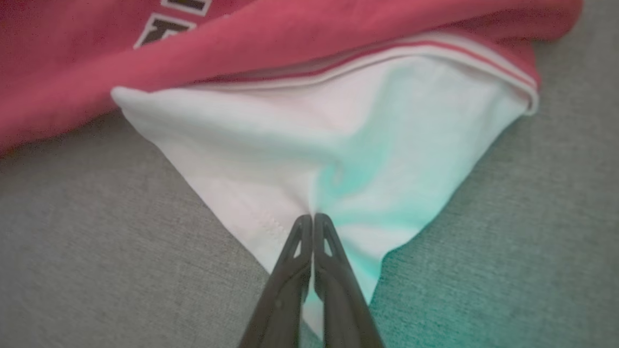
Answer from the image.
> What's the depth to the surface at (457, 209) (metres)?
It's about 0.103 m away.
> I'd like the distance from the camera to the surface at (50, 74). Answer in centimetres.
Maybe 13.8 cm.
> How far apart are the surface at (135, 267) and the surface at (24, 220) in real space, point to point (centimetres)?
Roughly 8.4 cm in a straight line.
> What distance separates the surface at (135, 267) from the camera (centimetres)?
Roughly 12.1 cm.
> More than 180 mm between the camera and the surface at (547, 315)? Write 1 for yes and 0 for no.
0
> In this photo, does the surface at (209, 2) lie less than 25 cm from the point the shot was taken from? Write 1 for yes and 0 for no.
1
